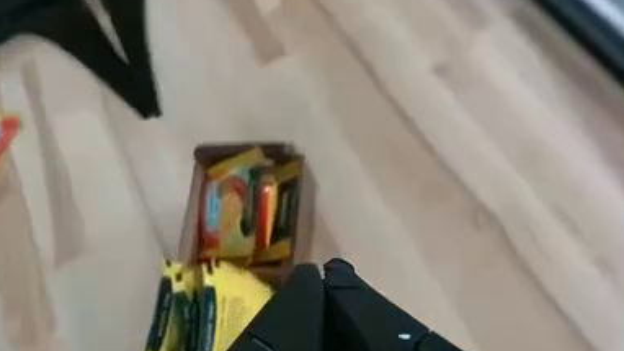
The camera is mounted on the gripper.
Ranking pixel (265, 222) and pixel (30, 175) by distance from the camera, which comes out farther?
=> Pixel (30, 175).
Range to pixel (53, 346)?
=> Approximately 39 centimeters.
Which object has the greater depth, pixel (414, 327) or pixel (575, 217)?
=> Pixel (575, 217).
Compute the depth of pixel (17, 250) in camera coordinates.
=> Approximately 43 centimeters.
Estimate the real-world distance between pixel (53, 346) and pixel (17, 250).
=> Approximately 10 centimeters.
